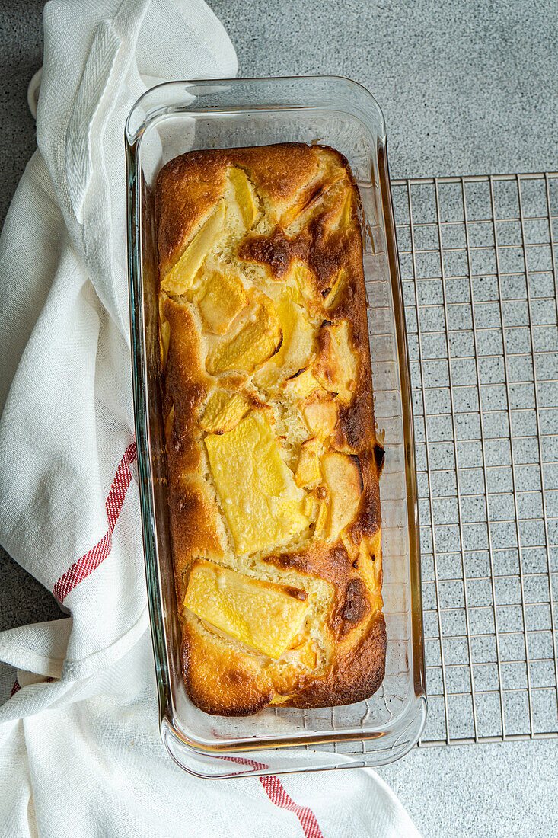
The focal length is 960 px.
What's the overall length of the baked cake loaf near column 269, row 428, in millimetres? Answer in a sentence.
At full length, the baked cake loaf near column 269, row 428 measures close to 232 millimetres.
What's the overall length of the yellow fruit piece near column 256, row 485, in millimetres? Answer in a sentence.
At full length, the yellow fruit piece near column 256, row 485 measures close to 51 millimetres.
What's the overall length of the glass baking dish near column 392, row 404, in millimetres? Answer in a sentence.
At full length, the glass baking dish near column 392, row 404 measures close to 296 millimetres.
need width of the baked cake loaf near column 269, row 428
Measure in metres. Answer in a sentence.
The width of the baked cake loaf near column 269, row 428 is 0.085 metres.
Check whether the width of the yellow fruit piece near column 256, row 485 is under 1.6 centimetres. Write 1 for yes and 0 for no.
0
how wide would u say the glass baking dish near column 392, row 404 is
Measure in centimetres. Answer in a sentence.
Width-wise, the glass baking dish near column 392, row 404 comes in at 11.8 centimetres.
